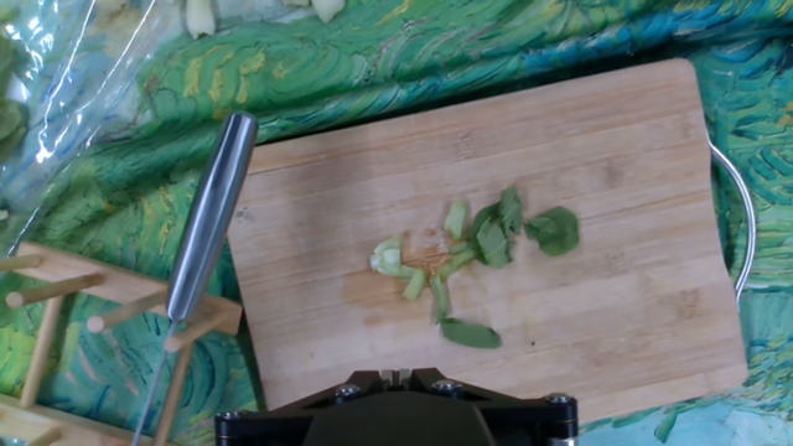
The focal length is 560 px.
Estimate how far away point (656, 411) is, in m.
0.416
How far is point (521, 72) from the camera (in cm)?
37.5
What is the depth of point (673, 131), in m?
0.388
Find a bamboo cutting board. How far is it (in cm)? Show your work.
Location: (595, 148)
Edge pixels: (248, 320), (716, 222)
Size in pixels = sqrt((716 - 248)**2 + (320 - 222)**2) = 478 px
Actual size ~ 33.3 cm
Distance from the camera = focal length * actual size / size in pixels = 560 * 33.3 / 478 = 39.0 cm
